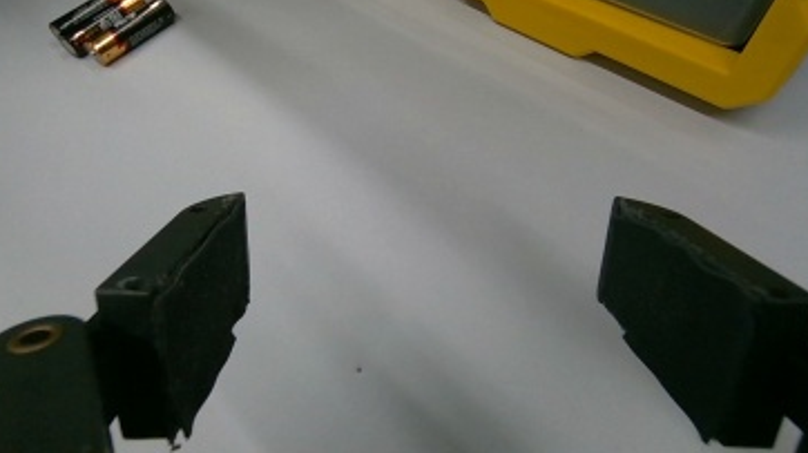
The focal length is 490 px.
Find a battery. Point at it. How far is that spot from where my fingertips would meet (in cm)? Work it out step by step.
Where the fingertips would meet: at (415, 213), depth ≈ 11.2 cm
Battery: at (155, 16), depth ≈ 26.8 cm
Ahead = object depth - fingertip depth = 26.8 - 11.2 = 15.6 cm
Right of the fingertips ≈ -13.2 cm
Down from the fingertips ≈ -10.0 cm
Straight-line distance = √(ahead² + right² + down²) = √(15.6² + (-13.2)² + (-10.0)²) = 22.8 cm
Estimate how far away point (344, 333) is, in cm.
15.6
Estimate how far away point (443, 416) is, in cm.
13.8
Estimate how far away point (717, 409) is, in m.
0.069
